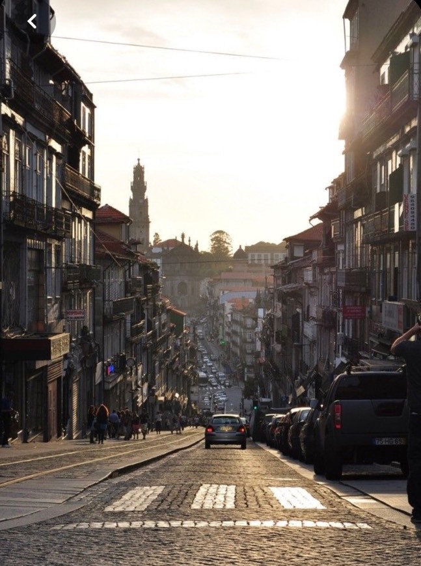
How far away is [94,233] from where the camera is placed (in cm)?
5431

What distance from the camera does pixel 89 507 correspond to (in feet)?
35.5

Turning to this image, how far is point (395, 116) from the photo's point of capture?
38.1m

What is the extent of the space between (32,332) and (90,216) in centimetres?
1750

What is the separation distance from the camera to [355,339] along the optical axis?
52.9 meters

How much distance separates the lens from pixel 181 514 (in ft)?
32.9

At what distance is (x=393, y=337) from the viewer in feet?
132

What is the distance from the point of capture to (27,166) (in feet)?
118

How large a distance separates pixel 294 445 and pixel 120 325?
4197 centimetres

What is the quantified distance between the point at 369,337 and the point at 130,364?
19.1m

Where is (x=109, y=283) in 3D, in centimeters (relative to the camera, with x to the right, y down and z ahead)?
(-566, 2, 6047)

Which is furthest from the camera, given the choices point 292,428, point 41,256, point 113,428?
point 113,428

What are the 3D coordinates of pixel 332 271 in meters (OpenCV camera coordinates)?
(7.39, -0.69, 65.12)

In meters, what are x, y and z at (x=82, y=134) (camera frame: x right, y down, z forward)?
(-5.72, -6.63, 48.06)

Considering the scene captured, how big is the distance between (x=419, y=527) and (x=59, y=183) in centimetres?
3116

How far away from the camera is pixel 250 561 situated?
720cm

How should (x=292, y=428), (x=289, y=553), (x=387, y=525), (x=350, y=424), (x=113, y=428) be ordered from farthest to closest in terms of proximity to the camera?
(x=113, y=428) → (x=292, y=428) → (x=350, y=424) → (x=387, y=525) → (x=289, y=553)

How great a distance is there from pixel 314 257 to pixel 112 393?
18896 mm

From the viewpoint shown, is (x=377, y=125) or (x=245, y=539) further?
(x=377, y=125)

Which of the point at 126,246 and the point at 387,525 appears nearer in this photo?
the point at 387,525

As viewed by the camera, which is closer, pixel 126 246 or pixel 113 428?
pixel 113 428

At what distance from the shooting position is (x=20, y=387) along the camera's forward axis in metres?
34.3

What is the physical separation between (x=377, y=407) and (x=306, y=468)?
4874mm
